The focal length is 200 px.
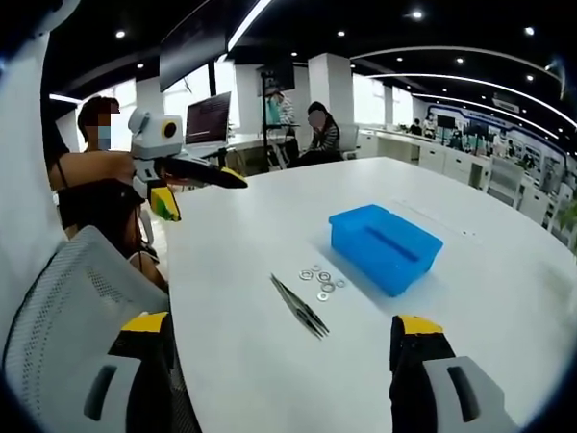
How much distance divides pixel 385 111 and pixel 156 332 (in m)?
6.591

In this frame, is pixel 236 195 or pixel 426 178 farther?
pixel 426 178

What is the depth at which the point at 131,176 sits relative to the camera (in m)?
0.236

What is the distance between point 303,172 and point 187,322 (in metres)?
0.683

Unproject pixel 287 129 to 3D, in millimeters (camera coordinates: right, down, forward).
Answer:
(-14, -1050, 2290)

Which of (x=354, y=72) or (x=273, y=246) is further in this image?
(x=354, y=72)

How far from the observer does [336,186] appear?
0.632 meters

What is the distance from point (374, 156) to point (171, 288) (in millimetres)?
3273

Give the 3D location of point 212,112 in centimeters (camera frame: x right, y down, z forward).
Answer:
(-33.8, -47.2, 77.8)

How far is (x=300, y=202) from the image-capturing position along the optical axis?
0.527m

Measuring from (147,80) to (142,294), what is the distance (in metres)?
4.765

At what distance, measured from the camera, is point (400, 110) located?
517.4cm

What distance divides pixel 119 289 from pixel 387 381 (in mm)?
331

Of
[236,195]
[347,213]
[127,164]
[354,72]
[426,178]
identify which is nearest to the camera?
[127,164]

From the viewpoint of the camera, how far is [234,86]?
3.657 meters

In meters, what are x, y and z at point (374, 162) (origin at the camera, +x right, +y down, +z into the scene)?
(0.451, -0.289, 0.973)

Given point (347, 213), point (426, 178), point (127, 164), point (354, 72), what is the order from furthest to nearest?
point (354, 72)
point (426, 178)
point (347, 213)
point (127, 164)

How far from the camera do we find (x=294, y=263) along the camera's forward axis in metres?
0.315

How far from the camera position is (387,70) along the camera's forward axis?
3.836 metres

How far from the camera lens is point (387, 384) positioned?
0.130 m

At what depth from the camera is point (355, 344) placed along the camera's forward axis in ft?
0.593

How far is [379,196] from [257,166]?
2.587m
